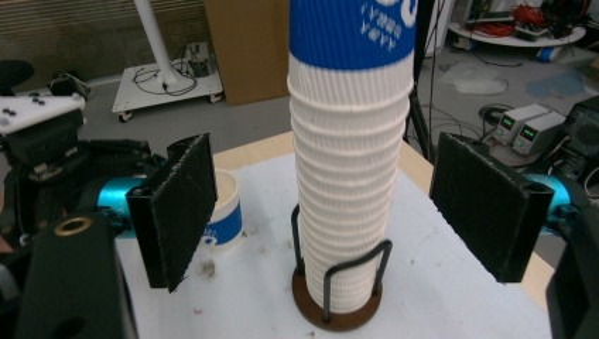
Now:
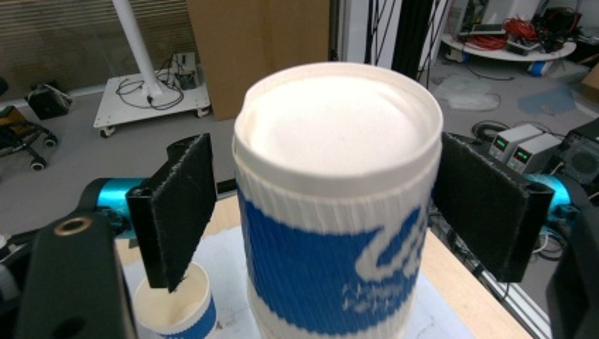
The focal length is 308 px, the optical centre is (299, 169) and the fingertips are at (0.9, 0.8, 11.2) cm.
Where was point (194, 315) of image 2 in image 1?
[225, 208]
